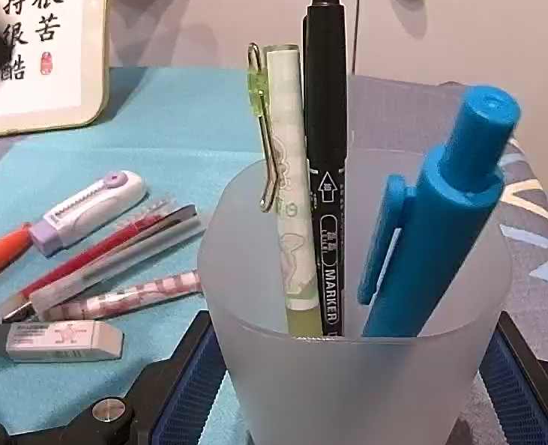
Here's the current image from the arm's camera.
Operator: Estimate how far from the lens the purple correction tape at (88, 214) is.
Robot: 24.9 centimeters
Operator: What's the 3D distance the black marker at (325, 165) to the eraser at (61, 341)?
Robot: 14.6 centimeters
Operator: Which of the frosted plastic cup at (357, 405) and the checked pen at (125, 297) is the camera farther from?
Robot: the checked pen
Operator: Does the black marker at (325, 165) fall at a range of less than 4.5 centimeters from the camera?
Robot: nope
